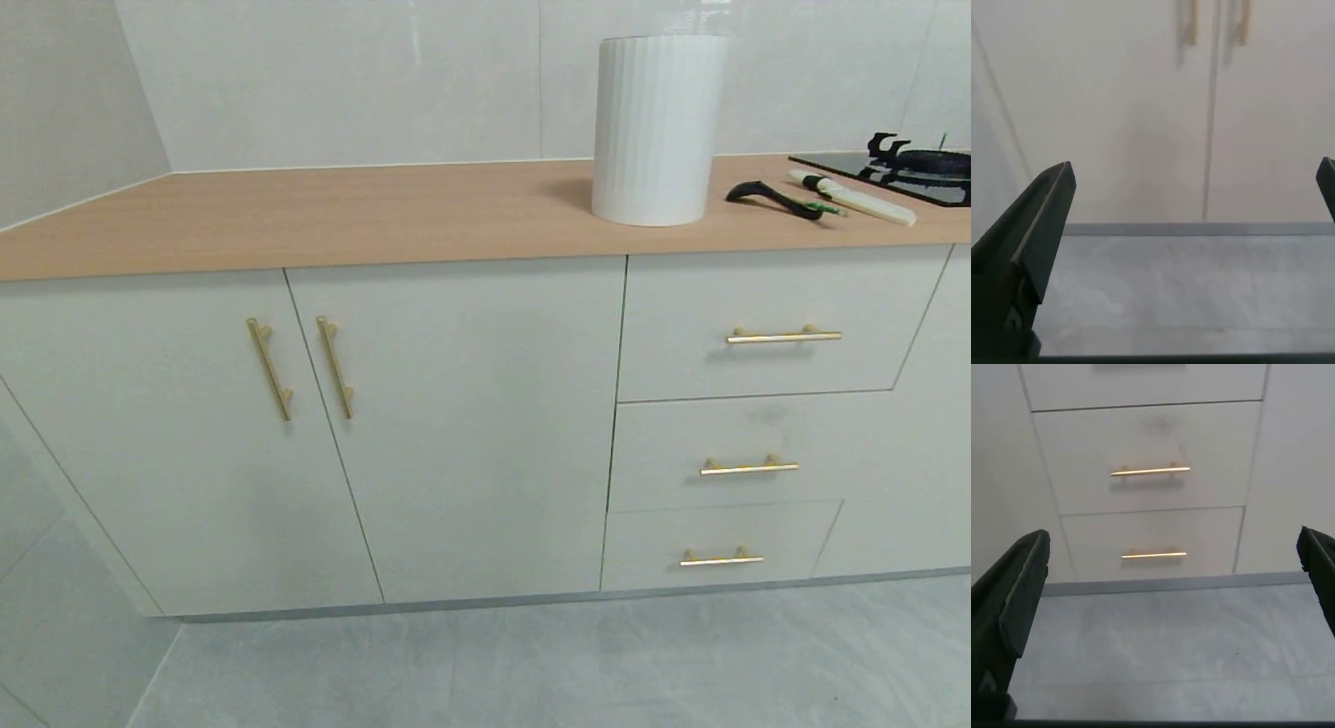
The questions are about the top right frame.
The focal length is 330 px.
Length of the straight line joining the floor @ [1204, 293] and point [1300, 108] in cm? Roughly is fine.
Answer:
49
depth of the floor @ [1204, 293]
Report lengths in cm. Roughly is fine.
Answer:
80
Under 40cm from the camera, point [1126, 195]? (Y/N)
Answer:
N
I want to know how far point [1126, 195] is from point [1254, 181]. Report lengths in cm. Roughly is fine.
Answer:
30
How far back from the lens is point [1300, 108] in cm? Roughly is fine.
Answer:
61
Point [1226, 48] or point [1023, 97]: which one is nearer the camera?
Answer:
point [1226, 48]
